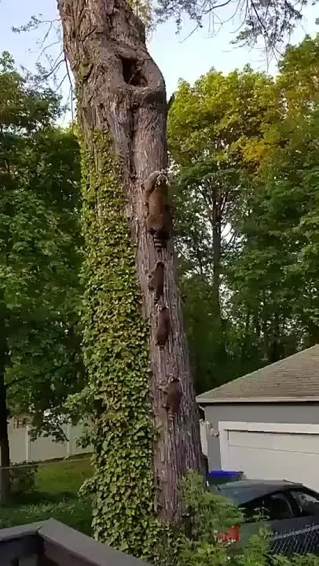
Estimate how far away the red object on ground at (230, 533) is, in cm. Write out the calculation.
Edge pixels: (218, 536), (239, 536)
Real size ≈ 13.2 cm
Size in pixels = 239 - 218 = 21 px
Focal length ≈ 580 px
Distance from the camera = focal length * real size / size in pixels = 580 * 13.2 / 21 = 364.6 cm
